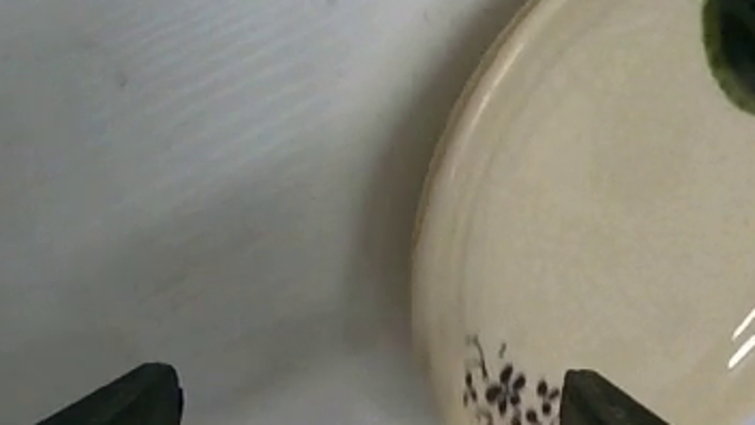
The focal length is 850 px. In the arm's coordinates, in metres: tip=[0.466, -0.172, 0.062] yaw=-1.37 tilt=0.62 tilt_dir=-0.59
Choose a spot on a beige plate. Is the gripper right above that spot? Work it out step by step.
Beige plate: pixel (638, 230)
Going straight down, the gripper lands at: (279, 285)
Offset right in the image ~ 0.101 m
Offset up in the image ~ -0.006 m, ignoring height (the point only appears above the landing spot because of the viewpoint)
Image right, in the arm's axes = (cos(yaw), sin(yaw)) = (cos(-1.37), sin(-1.37)) = (0.199, -0.980)
Image up, in the arm's axes = (-sin(yaw), cos(yaw)) = (0.980, 0.199)
Move = offset right * image right + offset up * image up = 0.101 * (0.199, -0.980) + (-0.006) * (0.980, 0.199) = (0.014, -0.100) m
New position = tip + move = (0.466, -0.172) + (0.014, -0.100) = (0.480, -0.272) m
Distance to move = sqrt(0.014**2 + (-0.100)**2) = 0.101 m
Lined up (within 0.02 m)? 0.101 >= 0.02, so no
